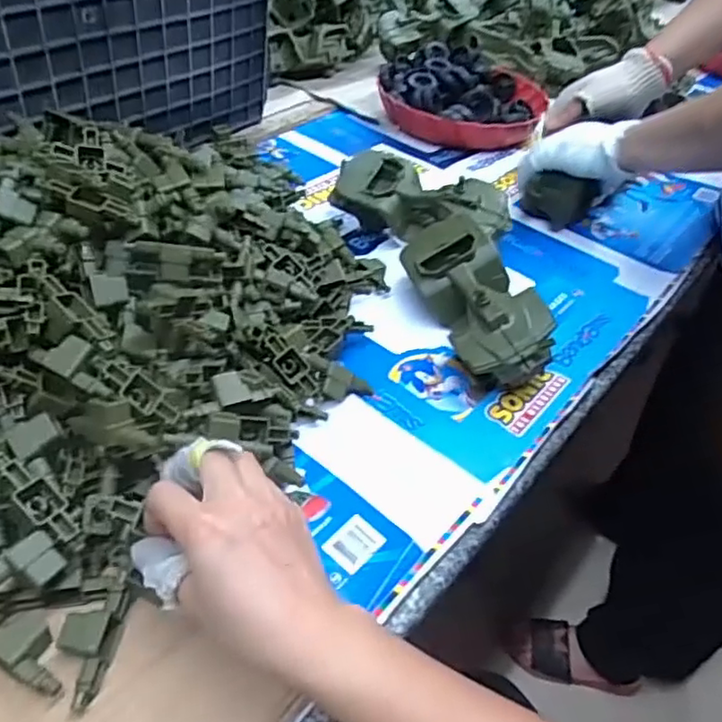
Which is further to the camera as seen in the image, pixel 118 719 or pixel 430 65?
pixel 430 65

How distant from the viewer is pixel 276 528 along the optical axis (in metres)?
0.313

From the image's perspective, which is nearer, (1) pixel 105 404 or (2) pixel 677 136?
(1) pixel 105 404

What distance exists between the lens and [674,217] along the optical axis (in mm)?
769

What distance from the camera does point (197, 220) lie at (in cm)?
45.3

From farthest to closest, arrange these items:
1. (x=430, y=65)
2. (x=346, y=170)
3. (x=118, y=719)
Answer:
(x=430, y=65) > (x=346, y=170) > (x=118, y=719)

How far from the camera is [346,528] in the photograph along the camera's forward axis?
41.1 cm

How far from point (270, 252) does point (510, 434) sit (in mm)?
244

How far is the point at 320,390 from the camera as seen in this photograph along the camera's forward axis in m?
0.469

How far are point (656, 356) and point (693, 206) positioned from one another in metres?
0.426

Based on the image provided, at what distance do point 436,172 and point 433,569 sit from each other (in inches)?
21.74

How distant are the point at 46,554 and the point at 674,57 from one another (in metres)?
0.807

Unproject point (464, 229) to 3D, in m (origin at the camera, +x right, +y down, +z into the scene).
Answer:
(0.092, -0.117, 0.559)

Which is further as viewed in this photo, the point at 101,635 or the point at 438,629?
the point at 438,629

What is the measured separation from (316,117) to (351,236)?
290 mm

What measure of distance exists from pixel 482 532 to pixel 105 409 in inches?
9.93

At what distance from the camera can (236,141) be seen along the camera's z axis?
0.756 m

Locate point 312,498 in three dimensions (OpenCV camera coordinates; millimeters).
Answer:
(-33, 94, 426)

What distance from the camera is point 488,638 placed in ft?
3.478

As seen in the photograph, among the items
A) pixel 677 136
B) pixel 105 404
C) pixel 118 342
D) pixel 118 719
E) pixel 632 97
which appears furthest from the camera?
pixel 632 97

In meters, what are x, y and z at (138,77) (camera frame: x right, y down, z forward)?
(-0.224, -0.285, 0.630)

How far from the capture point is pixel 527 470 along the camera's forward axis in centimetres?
45.8

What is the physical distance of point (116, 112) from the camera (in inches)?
24.76
